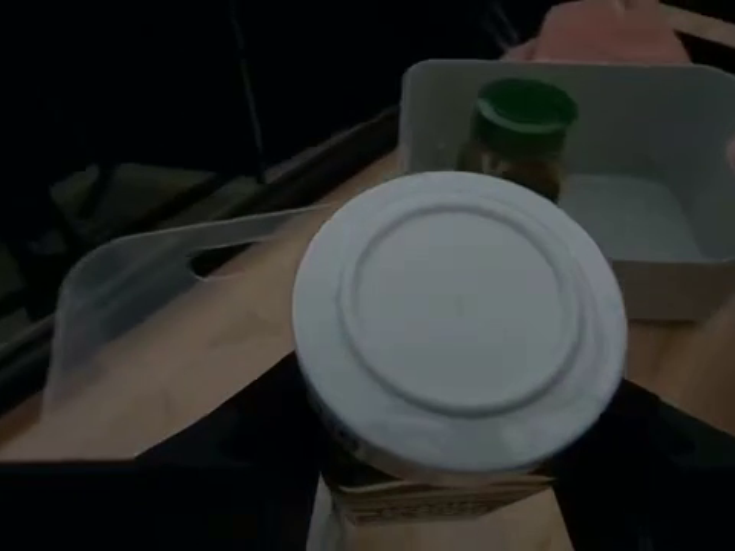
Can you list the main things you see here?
two jars, a clear cutting board, a plastic bin
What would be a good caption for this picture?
A gripper closes in on a jar in a dim room, with a plastic bin and a clear board nearby.
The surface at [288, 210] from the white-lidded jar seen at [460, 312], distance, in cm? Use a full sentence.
Measured in 3D, the distance from the surface at [288, 210] to the white-lidded jar seen at [460, 312] is 27.6 cm.
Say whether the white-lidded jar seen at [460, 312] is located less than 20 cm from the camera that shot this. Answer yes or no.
yes
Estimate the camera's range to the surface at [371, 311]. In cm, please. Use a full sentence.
The distance between the lens and the surface at [371, 311] is 6.7 cm.
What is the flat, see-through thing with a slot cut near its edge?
a clear plastic cutting board
